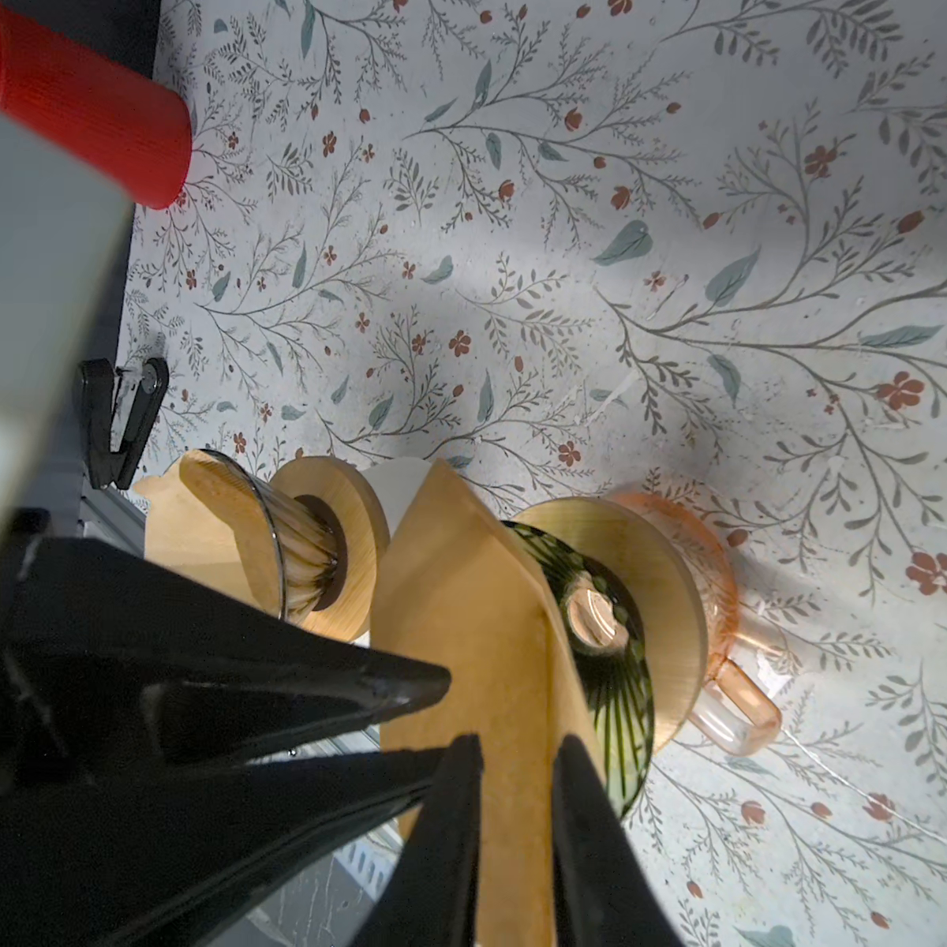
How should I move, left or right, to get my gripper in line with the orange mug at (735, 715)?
right

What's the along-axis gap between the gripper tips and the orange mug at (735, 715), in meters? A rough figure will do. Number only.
0.08

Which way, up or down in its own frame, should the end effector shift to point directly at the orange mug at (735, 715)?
down

